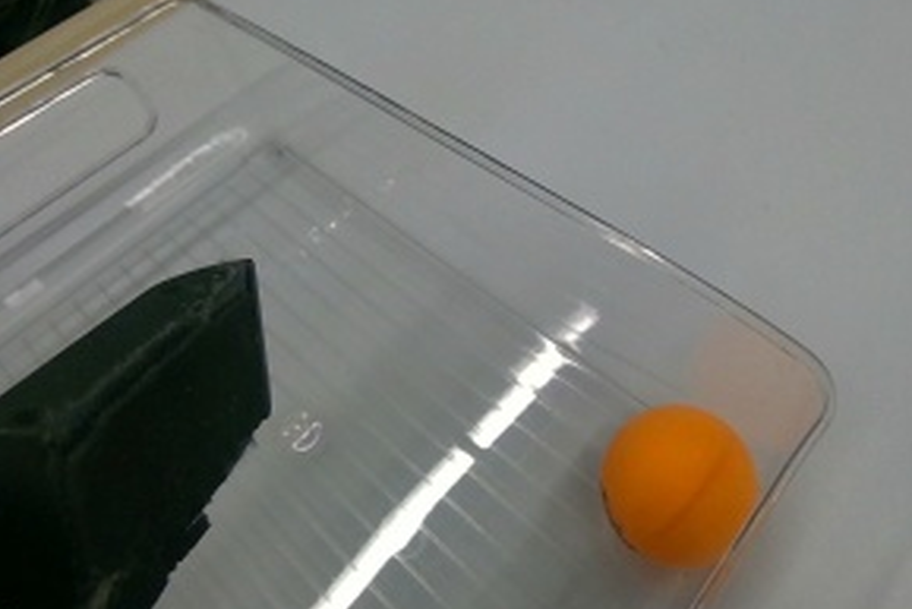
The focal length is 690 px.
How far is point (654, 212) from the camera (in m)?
0.268
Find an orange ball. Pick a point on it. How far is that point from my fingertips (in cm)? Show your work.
Where the fingertips would meet: pixel (598, 285), depth ≈ 11.4 cm
Orange ball: pixel (680, 484), depth ≈ 16.2 cm
Ahead = object depth − fingertip depth = 16.2 − 11.4 = 4.8 cm
Right of the fingertips ≈ 2.4 cm
Down from the fingertips ≈ 5.1 cm
Total distance = √(ahead² + right² + down²) = √(4.8² + 2.4² + 5.1²) = 7.4 cm
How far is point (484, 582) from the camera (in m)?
0.195
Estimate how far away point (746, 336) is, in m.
0.234
